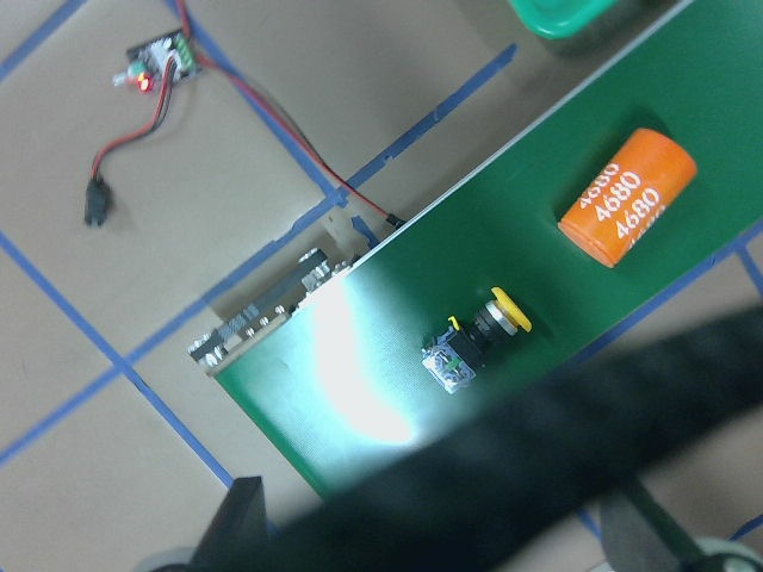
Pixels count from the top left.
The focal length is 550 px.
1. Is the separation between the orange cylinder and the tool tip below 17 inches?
Yes
